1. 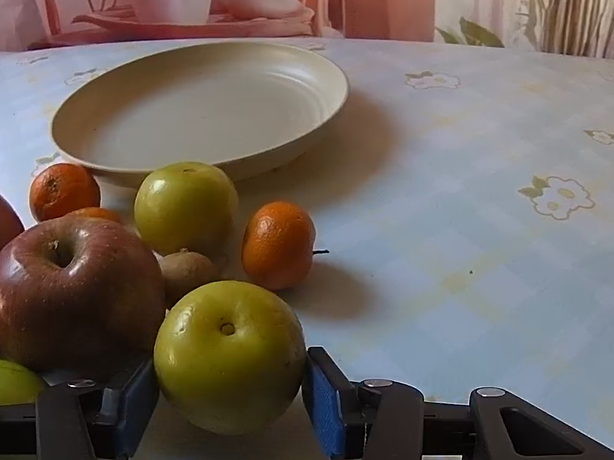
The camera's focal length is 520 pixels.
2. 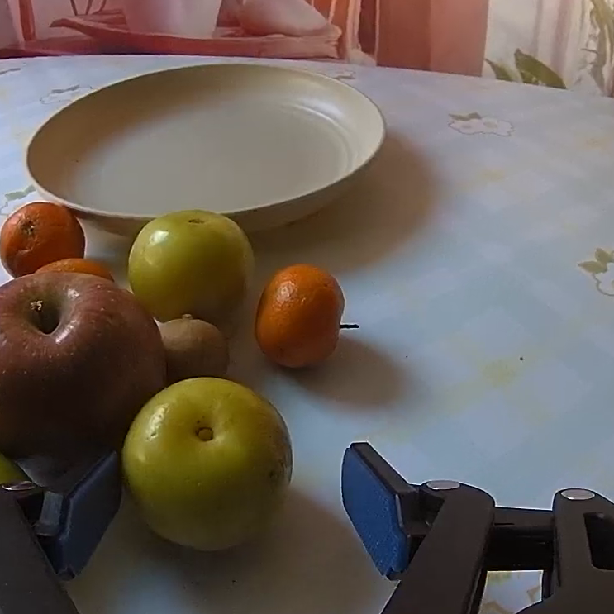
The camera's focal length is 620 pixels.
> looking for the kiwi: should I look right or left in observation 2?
Left.
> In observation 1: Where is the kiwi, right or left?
Left.
